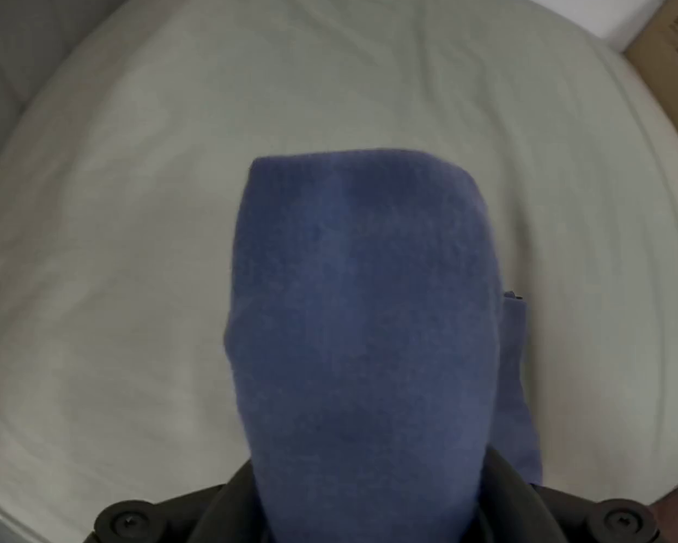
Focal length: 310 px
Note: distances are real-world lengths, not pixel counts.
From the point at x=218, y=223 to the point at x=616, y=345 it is 37.1 cm.
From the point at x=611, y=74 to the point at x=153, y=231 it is 96.6 cm.
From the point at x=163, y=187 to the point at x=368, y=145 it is 17.9 cm.
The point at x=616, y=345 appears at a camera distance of 21.1 cm.
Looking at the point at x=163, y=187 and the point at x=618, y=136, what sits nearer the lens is the point at x=163, y=187.
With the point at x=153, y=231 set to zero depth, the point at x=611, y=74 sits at 24.3 cm.
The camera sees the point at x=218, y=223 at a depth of 22.1 cm.
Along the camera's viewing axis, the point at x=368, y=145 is 25.6 cm out.
